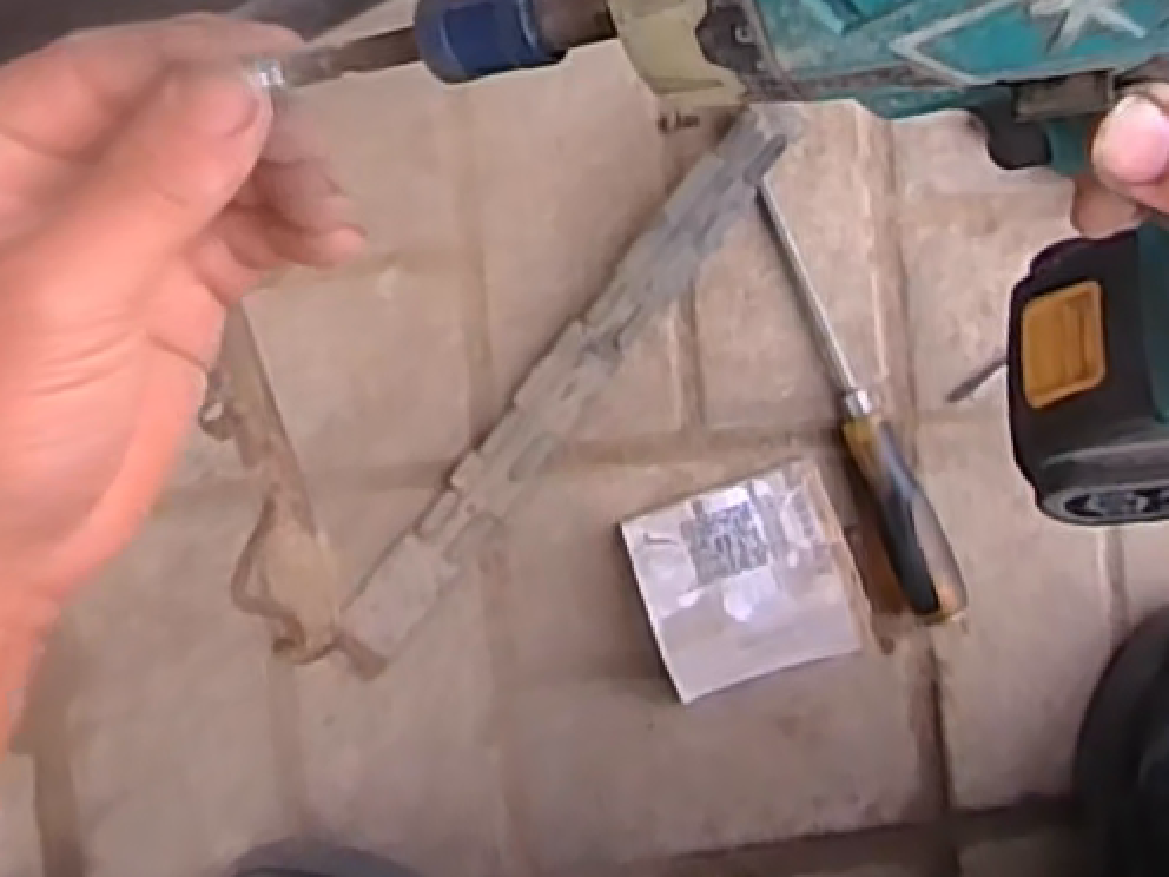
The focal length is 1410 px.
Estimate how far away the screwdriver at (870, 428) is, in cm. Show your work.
Edges: (767, 182), (932, 623)
Real size across the line of sight ≈ 22.3 cm
Size in pixels = √((932 − 767)² + (623 − 182)²) = 471 px
Depth = focal length × real size / size in pixels = 1410 × 22.3 / 471 = 66.8 cm
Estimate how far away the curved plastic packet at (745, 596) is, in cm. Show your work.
Edges: (646, 619), (849, 547)
Real size across the line of sight ≈ 10.1 cm
Size in pixels = √((849 − 646)² + (619 − 547)²) = 215 px
Depth = focal length × real size / size in pixels = 1410 × 10.1 / 215 = 66.2 cm
